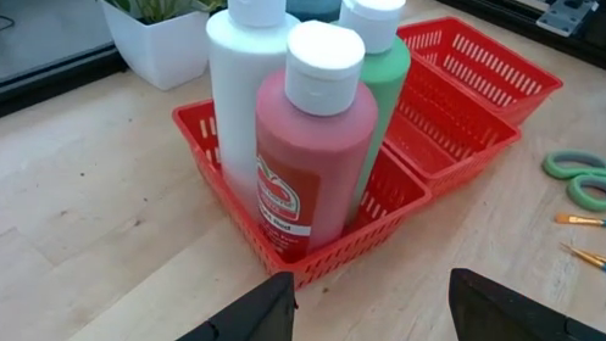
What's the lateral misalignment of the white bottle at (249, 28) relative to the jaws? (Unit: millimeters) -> Roughly 49 millimeters to the left for the white bottle at (249, 28).
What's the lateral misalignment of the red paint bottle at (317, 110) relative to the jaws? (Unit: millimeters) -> Roughly 16 millimeters to the left for the red paint bottle at (317, 110).
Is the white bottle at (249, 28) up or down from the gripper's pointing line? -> To aim directly at the white bottle at (249, 28), the end effector must shift, in its own frame, up.
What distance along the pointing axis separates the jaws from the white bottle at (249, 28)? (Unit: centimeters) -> Around 10.4 centimeters to go.
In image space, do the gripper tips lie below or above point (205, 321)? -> The gripper tips appear above point (205, 321) in the photo.
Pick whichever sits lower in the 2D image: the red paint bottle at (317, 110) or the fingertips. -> The fingertips are lower in the 2D image.
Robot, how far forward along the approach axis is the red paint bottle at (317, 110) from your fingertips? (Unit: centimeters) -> Around 5.8 centimeters forward.
